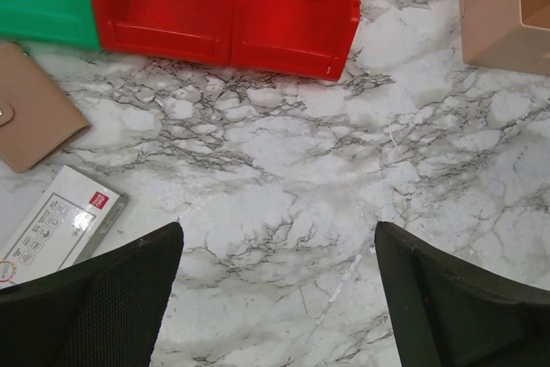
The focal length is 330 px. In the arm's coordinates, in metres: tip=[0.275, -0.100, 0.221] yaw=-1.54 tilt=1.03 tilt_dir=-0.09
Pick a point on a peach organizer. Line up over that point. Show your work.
Peach organizer: at (545, 37)
Where the gripper would land: (243, 233)
Error right in the picture ≈ 0.326 m
Error up in the picture ≈ 0.219 m
Picture right, in the arm's axes = (cos(yaw), sin(yaw)) = (cos(-1.54), sin(-1.54)) = (0.031, -1.000)
Picture up, in the arm's axes = (-sin(yaw), cos(yaw)) = (1.000, 0.031)
Move = error right × picture right + error up × picture up = 0.326 × (0.031, -1.000) + 0.219 × (1.000, 0.031) = (0.229, -0.319) m
New position = tip + move = (0.275, -0.100) + (0.229, -0.319) = (0.504, -0.419) m
Length of the move = √(0.229² + (-0.319)²) = 0.393 m
Lined up already (within 0.02 m)? 0.393 ≥ 0.02, so no
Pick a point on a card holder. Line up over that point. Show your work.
Card holder: at (25, 118)
Where the gripper would land: (243, 233)
Error right in the picture ≈ -0.203 m
Error up in the picture ≈ 0.102 m
Picture right, in the arm's axes = (cos(yaw), sin(yaw)) = (cos(-1.54), sin(-1.54)) = (0.031, -1.000)
Picture up, in the arm's axes = (-sin(yaw), cos(yaw)) = (1.000, 0.031)
Move = error right × picture right + error up × picture up = -0.203 × (0.031, -1.000) + 0.102 × (1.000, 0.031) = (0.096, 0.206) m
New position = tip + move = (0.275, -0.100) + (0.096, 0.206) = (0.371, 0.106) m
Length of the move = √(0.096² + 0.206²) = 0.227 m
Lined up already (within 0.02 m)? 0.227 ≥ 0.02, so no
